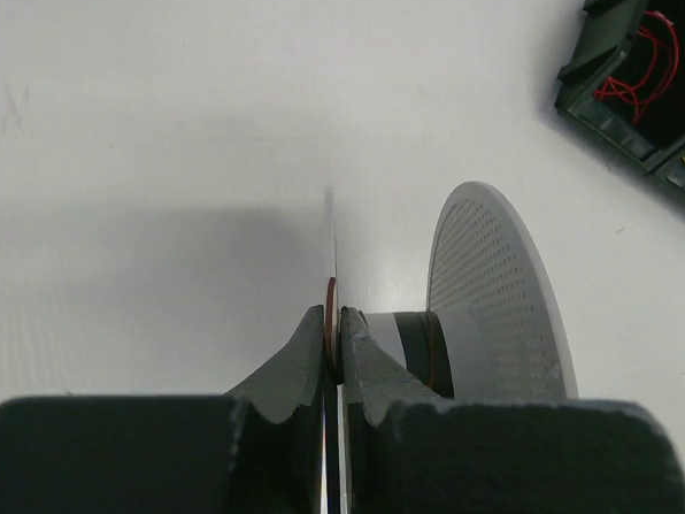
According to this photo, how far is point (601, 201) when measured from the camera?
18.33 inches

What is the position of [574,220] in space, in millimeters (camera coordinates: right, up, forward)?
(232, 37, 452)

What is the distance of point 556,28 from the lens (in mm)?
463

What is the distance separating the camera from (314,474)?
0.255ft

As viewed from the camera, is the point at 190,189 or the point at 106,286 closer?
the point at 106,286

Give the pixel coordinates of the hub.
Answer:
(410, 345)

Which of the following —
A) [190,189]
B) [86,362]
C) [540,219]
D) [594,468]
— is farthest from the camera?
[540,219]

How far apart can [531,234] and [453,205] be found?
0.248 metres

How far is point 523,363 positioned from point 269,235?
0.801 ft

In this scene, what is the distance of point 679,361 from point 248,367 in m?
0.463

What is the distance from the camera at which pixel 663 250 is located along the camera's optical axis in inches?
19.29

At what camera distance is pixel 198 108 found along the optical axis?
33.8 cm

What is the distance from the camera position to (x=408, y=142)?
39.6 cm

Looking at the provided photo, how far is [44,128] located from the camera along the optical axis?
303 mm

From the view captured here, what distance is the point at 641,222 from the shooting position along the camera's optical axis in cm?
48.2

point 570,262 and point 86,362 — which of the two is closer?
point 86,362

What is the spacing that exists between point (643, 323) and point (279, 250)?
39.3 cm

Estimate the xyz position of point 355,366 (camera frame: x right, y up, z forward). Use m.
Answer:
(0.003, -0.023, 0.093)
